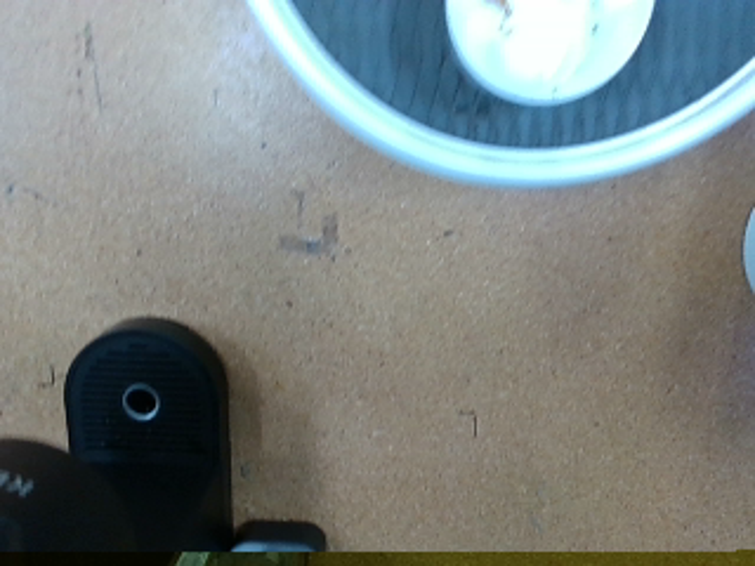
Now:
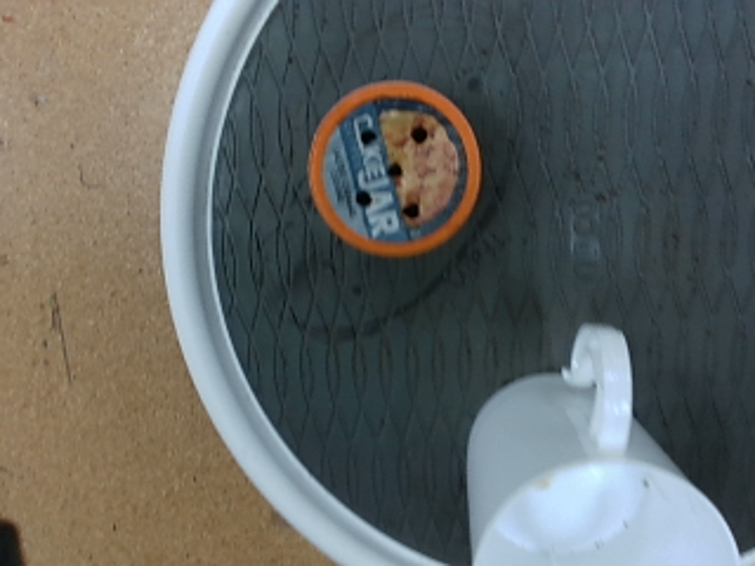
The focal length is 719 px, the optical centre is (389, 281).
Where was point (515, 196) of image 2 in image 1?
out of view
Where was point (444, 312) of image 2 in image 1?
out of view
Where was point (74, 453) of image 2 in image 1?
[103, 180]
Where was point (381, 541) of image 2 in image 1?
[377, 110]
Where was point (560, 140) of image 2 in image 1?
out of view
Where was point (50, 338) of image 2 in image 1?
[84, 67]
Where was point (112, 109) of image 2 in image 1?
out of view
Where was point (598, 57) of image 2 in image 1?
out of view
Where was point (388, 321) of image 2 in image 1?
out of view
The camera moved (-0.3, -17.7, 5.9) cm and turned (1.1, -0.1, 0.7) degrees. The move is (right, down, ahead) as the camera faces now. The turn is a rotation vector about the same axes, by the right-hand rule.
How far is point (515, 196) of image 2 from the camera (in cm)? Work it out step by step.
Same point in image 1: out of view, so can't triangulate
Depth by eye ≈ 25.7 cm
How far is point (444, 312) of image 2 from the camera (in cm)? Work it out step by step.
Same point in image 1: out of view, so can't triangulate
Depth by eye ≈ 26.7 cm
